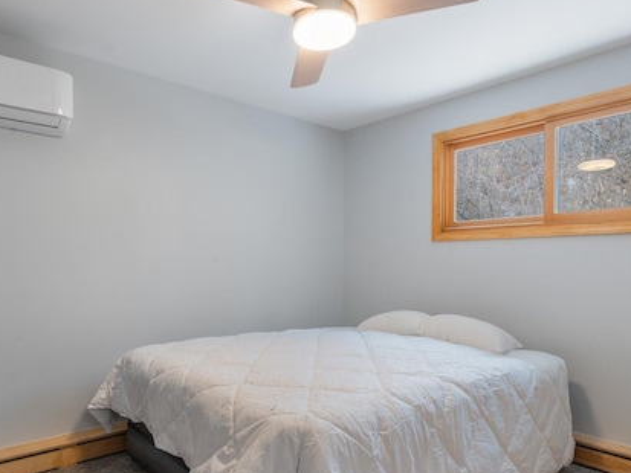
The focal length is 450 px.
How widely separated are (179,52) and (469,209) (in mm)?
2354

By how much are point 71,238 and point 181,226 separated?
73 centimetres

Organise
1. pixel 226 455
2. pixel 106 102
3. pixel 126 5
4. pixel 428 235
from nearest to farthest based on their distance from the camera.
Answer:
pixel 226 455, pixel 126 5, pixel 106 102, pixel 428 235

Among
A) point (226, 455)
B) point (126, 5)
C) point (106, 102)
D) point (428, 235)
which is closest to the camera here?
point (226, 455)

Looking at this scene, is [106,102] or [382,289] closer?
[106,102]

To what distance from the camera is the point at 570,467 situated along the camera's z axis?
2.68 metres

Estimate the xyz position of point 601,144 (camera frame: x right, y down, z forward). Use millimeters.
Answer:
(1687, -545, 2968)

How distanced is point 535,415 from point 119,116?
2.85 metres

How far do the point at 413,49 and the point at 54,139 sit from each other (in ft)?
6.99

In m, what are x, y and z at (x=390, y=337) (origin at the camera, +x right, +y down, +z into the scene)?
(0.45, 0.64, 2.84)

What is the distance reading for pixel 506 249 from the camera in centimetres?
320

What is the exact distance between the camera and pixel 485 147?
11.6 ft

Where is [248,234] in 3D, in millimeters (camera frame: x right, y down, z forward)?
(-534, -13, 3424)

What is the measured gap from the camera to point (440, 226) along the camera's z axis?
3.56m

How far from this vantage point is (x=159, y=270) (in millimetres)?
2869

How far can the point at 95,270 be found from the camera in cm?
256

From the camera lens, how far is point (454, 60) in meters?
2.89

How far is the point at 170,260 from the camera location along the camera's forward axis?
2.93 meters

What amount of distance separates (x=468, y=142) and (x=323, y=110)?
1.13 metres

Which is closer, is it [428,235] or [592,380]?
[592,380]

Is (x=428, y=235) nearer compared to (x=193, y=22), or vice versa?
(x=193, y=22)

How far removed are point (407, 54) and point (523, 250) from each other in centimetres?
147

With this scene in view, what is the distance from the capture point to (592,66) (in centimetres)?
292
